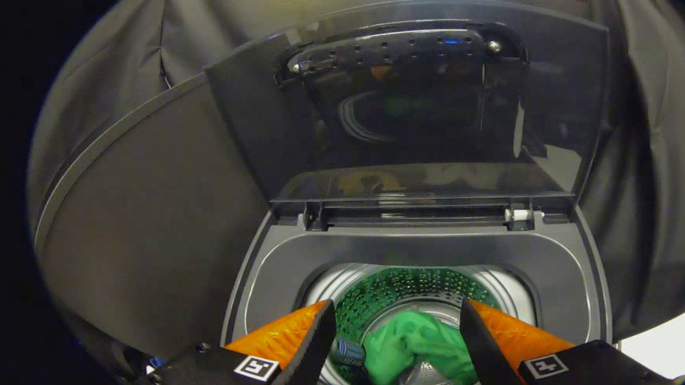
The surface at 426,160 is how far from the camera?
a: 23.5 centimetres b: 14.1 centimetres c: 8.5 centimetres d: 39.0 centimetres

a

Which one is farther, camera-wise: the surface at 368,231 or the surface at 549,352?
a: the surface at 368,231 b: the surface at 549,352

a

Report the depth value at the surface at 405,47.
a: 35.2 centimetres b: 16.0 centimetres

b

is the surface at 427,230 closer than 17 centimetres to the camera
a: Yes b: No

b

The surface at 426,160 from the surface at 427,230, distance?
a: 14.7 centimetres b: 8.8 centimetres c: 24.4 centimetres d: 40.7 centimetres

b

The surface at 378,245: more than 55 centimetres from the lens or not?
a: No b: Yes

a

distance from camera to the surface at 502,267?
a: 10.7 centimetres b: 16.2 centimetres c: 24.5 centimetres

c

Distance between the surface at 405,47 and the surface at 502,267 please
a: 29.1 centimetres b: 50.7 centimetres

a

